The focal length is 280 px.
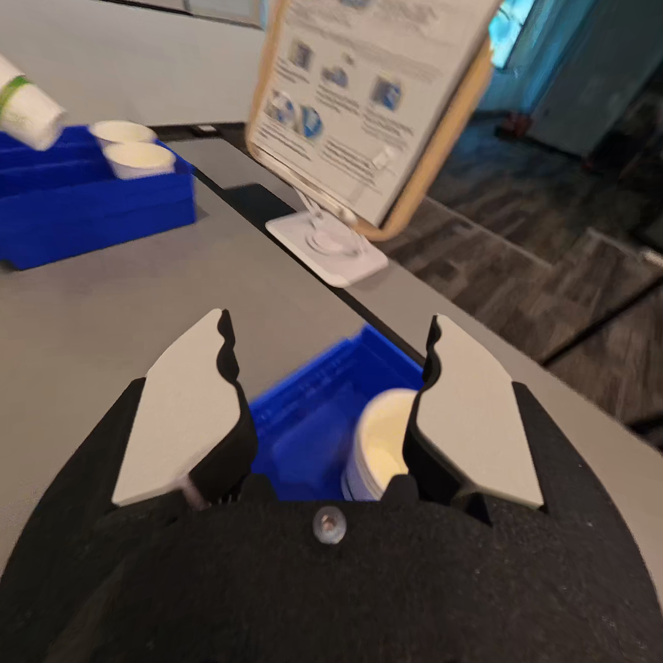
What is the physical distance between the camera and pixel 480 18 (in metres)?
0.273

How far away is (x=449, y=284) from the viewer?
1.833 m

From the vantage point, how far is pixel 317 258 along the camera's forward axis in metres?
0.535

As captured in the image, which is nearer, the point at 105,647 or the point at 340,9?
the point at 105,647

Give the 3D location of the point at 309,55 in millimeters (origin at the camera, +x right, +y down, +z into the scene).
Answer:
(-30, -379, 381)

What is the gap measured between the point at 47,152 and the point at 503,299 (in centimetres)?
211.8

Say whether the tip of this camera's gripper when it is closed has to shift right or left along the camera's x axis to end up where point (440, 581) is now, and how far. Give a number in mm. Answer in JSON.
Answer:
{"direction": "right", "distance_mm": 17}

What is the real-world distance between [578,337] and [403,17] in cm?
92.1

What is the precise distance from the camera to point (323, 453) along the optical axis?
314 millimetres

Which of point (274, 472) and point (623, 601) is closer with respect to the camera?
point (623, 601)

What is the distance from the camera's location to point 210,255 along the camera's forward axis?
1.609 feet

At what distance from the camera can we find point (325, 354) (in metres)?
0.278

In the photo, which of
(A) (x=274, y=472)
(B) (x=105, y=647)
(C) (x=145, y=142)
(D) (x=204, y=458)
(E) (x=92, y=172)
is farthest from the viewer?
(E) (x=92, y=172)

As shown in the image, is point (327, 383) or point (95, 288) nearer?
point (327, 383)

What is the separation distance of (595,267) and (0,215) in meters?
3.409

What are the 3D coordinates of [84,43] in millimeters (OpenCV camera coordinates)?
(-1698, -1975, 1909)

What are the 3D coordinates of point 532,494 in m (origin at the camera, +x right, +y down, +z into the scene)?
(0.042, 0.034, 0.058)

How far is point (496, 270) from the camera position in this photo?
206.6cm

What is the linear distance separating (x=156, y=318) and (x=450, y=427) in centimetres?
42.2

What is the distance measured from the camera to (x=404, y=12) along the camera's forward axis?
0.307m

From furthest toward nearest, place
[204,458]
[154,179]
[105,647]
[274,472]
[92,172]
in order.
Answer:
[92,172] → [154,179] → [274,472] → [204,458] → [105,647]

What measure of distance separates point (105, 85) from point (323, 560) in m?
3.259

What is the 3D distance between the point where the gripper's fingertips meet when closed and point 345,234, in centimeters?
49.9

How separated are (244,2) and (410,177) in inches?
136.19

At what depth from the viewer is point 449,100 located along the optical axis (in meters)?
0.300

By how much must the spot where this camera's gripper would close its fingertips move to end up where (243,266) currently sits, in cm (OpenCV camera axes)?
(-15.4, -10.5, 34.7)

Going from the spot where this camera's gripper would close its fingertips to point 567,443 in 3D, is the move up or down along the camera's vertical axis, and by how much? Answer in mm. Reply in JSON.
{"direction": "down", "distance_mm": 37}
